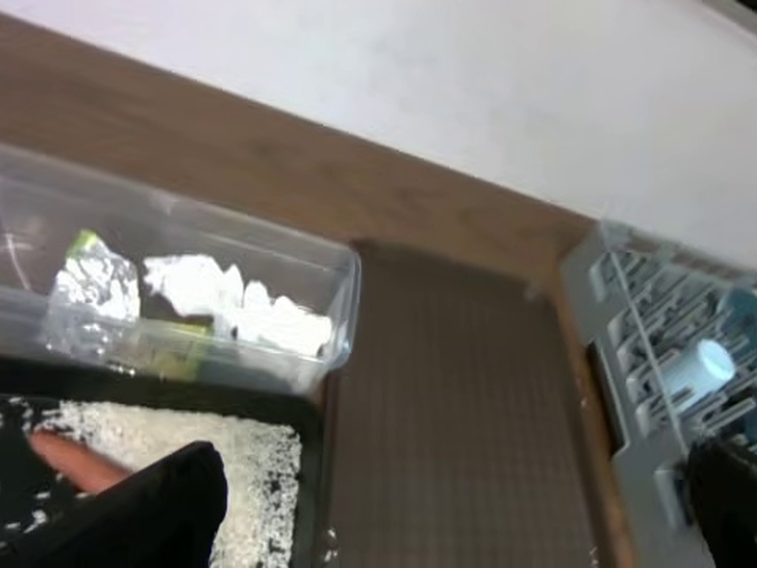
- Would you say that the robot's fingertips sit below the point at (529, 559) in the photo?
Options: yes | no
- no
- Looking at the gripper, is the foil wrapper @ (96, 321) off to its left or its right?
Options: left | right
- left
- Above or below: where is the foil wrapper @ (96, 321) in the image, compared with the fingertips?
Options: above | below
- above
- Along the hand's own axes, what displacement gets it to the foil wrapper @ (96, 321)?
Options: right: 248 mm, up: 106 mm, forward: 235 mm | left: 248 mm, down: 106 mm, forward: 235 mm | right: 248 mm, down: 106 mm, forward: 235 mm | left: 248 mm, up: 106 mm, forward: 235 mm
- left: 248 mm, down: 106 mm, forward: 235 mm
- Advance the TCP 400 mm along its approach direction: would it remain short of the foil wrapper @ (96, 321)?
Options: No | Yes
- No
